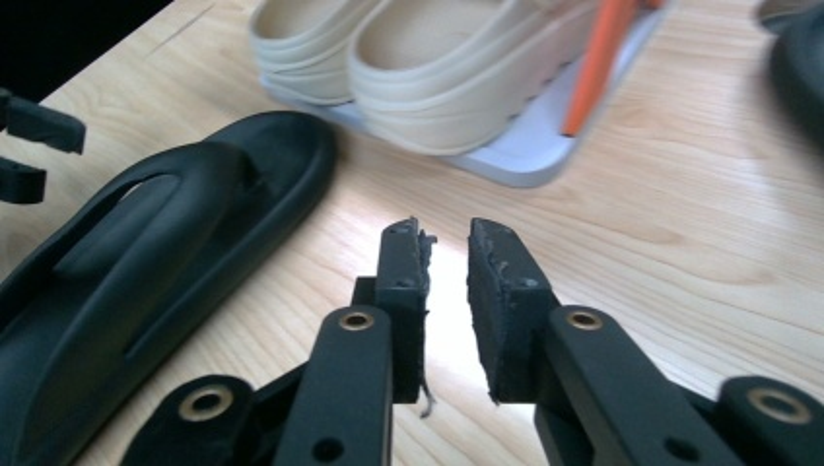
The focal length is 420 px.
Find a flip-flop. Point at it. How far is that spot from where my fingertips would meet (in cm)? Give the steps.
Where the fingertips would meet: at (444, 257), depth ~ 11.2 cm
Flip-flop: at (125, 280), depth ~ 18.1 cm
Forward = object depth - fingertip depth = 18.1 - 11.2 = 6.9 cm
Right of the fingertips ~ -13.2 cm
Down from the fingertips ~ 1.4 cm
Total distance = sqrt(forward**2 + right**2 + down**2) = sqrt(6.9**2 + (-13.2)**2 + 1.4**2) = 15.0 cm
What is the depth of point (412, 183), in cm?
23.8
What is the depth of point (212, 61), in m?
0.377
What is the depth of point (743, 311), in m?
0.159
